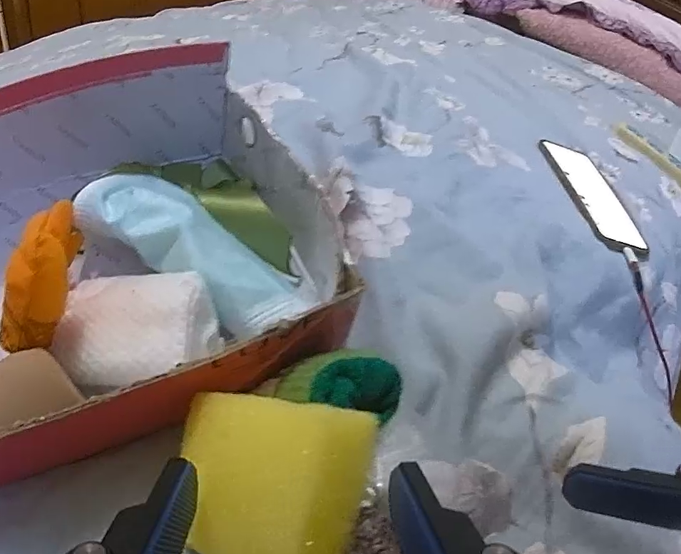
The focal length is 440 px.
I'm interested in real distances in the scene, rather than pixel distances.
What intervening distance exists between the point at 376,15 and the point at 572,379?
1.100m

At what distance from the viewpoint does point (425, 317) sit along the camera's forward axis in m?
0.213

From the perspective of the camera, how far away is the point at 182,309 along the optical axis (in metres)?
0.143

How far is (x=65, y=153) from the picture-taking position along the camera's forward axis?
0.690 ft

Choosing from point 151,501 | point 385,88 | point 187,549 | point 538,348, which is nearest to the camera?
point 151,501

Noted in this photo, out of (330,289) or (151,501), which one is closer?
(151,501)

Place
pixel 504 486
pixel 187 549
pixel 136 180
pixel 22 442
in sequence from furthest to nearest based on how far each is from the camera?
pixel 136 180
pixel 504 486
pixel 187 549
pixel 22 442

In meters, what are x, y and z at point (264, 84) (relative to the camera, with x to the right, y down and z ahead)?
(-0.067, -0.190, 0.395)

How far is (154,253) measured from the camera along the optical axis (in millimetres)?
167

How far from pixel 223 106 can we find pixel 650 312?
39.3cm

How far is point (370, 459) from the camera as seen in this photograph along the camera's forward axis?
0.106 m

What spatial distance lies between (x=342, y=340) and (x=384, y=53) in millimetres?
574

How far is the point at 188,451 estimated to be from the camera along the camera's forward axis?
12.8cm

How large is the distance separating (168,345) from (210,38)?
2.393 ft

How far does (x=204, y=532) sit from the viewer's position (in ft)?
0.368

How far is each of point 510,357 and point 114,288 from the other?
190 millimetres

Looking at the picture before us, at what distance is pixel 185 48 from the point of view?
0.657 ft

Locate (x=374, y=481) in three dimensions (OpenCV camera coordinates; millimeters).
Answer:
(13, 68, 136)

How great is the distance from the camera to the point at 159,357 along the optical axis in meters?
0.138

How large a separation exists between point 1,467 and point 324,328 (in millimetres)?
133

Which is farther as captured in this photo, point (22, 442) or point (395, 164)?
point (395, 164)

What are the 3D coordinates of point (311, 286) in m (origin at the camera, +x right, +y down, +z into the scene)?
(-0.013, 0.004, 0.200)

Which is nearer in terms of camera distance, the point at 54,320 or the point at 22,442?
the point at 22,442
